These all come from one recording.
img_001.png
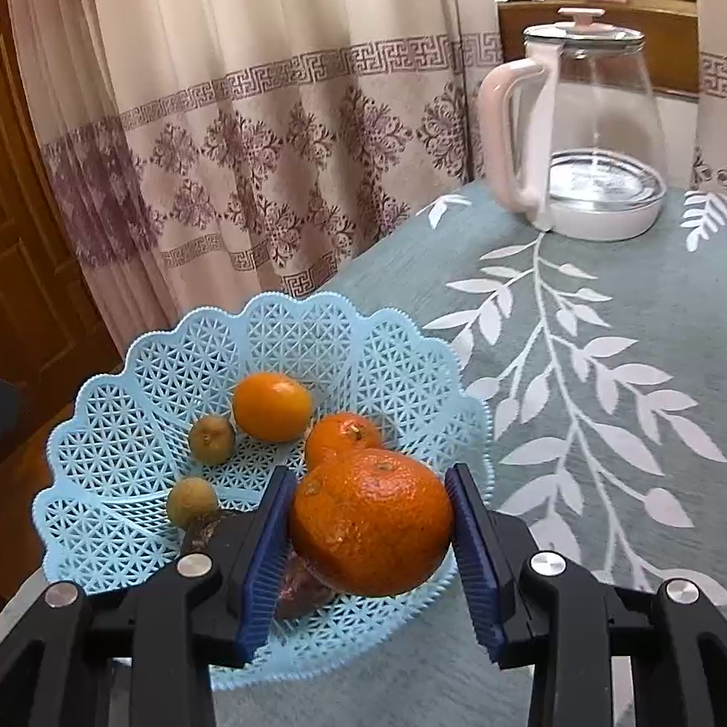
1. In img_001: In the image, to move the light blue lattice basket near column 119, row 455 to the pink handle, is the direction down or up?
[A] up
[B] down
A
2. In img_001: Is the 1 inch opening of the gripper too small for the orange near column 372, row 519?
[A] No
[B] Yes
B
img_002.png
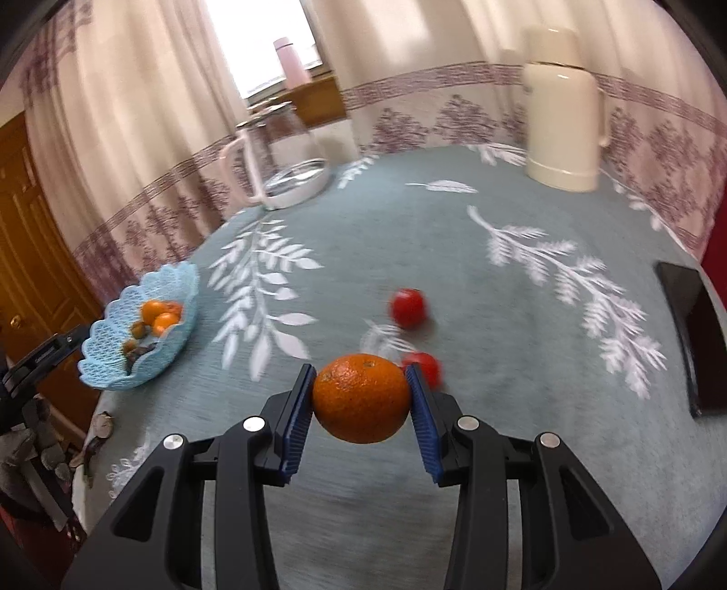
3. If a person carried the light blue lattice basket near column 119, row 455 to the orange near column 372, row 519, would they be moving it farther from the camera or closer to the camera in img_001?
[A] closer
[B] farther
A
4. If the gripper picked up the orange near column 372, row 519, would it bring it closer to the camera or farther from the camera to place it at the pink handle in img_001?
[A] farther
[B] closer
A
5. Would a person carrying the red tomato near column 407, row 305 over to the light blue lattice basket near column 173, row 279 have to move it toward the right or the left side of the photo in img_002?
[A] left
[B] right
A
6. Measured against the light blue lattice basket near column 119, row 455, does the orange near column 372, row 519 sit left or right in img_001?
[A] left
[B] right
B
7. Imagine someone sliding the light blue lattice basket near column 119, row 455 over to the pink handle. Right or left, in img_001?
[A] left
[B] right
B
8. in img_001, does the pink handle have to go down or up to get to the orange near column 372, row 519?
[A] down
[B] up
A
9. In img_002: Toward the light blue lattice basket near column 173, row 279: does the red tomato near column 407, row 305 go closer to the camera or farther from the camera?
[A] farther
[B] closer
A
